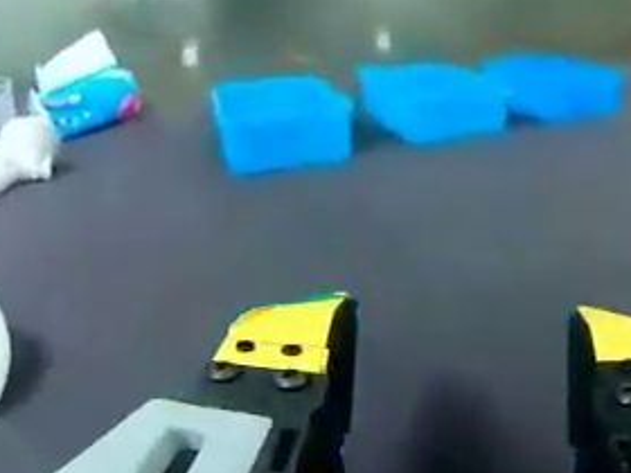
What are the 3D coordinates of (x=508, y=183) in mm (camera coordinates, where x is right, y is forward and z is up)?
(149, 350, 39)

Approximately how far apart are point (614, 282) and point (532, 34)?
66.1 cm

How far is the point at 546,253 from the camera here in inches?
10.15

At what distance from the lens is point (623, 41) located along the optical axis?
758 mm

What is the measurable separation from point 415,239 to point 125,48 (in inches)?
20.45

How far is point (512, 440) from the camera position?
0.15m

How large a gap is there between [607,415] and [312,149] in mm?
366

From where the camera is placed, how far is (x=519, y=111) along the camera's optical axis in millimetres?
514

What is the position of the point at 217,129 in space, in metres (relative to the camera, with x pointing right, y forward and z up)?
(-0.116, 0.540, 0.116)

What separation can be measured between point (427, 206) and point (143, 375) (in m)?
0.22

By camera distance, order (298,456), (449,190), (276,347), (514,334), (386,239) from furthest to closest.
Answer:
(449,190)
(386,239)
(514,334)
(276,347)
(298,456)

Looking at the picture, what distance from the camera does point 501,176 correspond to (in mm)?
361

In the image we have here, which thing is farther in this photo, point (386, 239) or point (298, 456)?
point (386, 239)

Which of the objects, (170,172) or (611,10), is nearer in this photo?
(170,172)

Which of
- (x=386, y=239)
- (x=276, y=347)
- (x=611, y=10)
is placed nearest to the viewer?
(x=276, y=347)

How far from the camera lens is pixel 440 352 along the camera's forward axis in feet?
0.67

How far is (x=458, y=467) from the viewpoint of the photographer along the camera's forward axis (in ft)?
0.49

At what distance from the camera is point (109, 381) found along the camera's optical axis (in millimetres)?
203

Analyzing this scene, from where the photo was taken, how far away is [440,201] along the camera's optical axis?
0.34 metres

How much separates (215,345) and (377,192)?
0.19 meters

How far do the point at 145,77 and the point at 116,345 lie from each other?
1.645 ft

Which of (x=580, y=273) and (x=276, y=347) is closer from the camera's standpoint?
(x=276, y=347)

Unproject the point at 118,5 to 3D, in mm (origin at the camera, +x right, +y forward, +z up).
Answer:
(-294, 571, 283)
